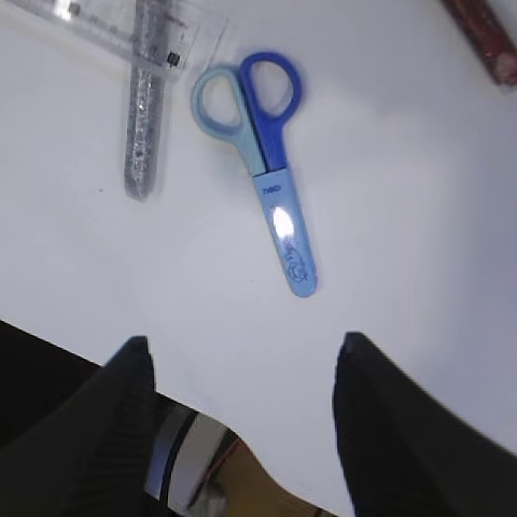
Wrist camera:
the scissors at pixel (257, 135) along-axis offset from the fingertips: 0.152 m
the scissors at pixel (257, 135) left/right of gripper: right
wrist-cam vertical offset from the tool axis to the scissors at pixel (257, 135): 0.013 m up
